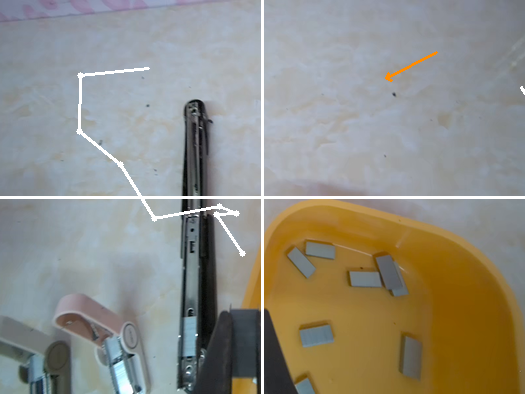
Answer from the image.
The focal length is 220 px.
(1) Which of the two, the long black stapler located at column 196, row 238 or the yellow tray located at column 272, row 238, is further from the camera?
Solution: Measured from the camera, the farther of the long black stapler located at column 196, row 238 and the yellow tray located at column 272, row 238 is the long black stapler.
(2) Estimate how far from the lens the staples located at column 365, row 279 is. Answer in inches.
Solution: The distance between the lens and the staples located at column 365, row 279 is 8.3 inches.
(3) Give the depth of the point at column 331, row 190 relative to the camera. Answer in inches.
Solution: Looking through the camera, the point at column 331, row 190 is about 9.9 inches away.
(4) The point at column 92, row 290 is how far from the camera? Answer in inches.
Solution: The picture puts the point at column 92, row 290 at a depth of 8.7 inches.
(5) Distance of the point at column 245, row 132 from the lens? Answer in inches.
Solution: The point at column 245, row 132 has a depth from the camera of 11.2 inches.
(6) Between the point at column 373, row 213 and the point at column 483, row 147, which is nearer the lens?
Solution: Between the point at column 483, row 147 and the point at column 373, row 213, the one closer to the camera is the point at column 373, row 213.
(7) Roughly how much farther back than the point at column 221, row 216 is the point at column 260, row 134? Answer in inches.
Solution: Taking the point at column 221, row 216 as the reference, the point at column 260, row 134 is farther away by 1.5 inches.
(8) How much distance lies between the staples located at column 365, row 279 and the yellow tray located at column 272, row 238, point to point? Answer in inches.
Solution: As the crow flies, the staples located at column 365, row 279 to the yellow tray located at column 272, row 238 is 4.0 inches.
